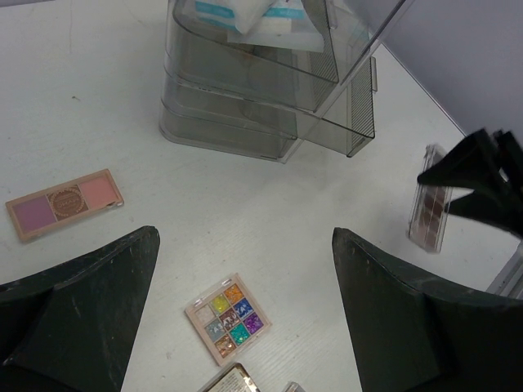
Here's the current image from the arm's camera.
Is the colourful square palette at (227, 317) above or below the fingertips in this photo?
Below
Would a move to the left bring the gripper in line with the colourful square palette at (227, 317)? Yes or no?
Yes
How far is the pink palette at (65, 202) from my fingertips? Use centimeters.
28.1
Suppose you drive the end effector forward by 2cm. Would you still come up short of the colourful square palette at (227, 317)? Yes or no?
Yes
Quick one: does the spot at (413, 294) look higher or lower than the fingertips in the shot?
Lower
